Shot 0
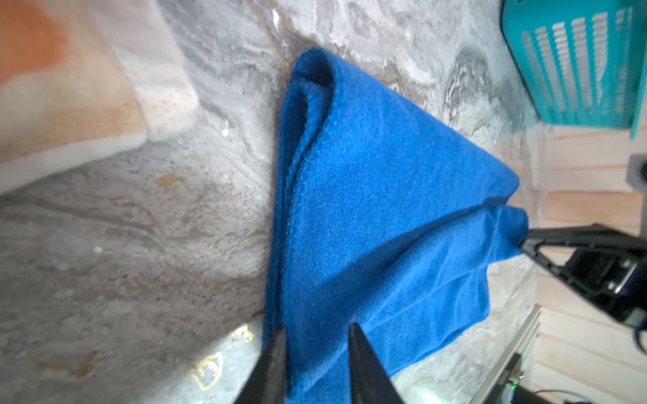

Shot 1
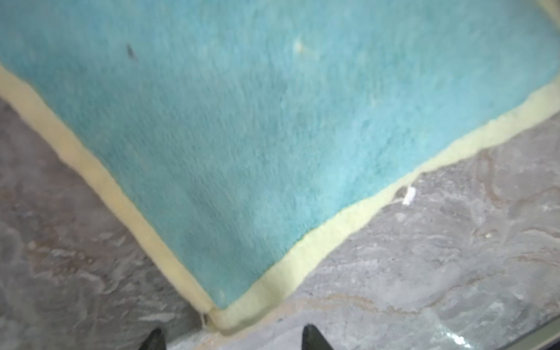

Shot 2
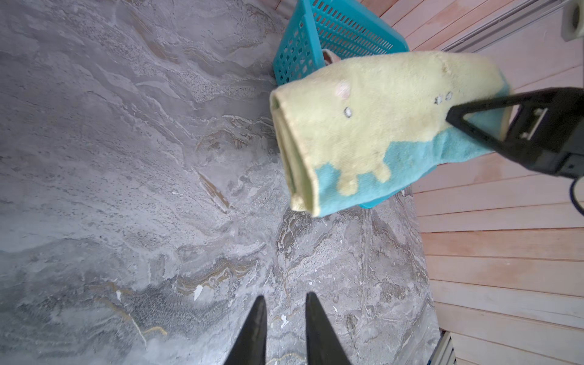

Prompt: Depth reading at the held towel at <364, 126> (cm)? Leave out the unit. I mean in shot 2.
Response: 20.1

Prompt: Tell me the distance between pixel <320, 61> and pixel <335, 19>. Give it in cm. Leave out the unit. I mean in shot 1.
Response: 1.2

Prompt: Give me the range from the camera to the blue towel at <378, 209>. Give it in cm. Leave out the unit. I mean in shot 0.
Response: 13.9

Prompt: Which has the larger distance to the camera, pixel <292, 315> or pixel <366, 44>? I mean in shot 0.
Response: pixel <366, 44>

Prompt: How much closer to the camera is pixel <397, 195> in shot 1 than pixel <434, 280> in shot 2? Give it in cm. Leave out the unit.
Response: 51.1

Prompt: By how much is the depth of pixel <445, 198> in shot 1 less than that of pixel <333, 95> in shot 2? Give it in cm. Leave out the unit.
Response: 5.0

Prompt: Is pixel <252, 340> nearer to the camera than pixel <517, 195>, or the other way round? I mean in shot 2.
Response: pixel <252, 340>

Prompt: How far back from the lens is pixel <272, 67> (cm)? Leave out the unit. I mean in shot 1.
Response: 8.0

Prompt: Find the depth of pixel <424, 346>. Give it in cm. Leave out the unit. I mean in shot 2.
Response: 49.7

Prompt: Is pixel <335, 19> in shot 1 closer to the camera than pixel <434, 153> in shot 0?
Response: yes

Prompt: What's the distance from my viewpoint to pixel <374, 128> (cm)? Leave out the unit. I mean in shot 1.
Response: 10.3

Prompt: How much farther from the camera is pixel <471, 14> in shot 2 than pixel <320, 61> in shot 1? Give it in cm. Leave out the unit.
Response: 36.9

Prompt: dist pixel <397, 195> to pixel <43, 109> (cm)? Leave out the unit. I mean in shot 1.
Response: 12.7

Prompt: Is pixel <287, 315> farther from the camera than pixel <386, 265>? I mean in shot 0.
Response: no

